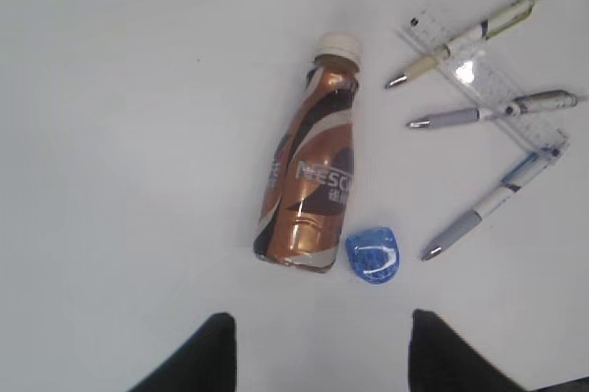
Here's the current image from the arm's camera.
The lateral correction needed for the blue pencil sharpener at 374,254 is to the right.
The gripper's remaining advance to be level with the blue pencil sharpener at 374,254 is 0.22 metres.
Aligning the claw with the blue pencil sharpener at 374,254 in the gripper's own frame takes 0.04 metres right and 0.08 metres down.
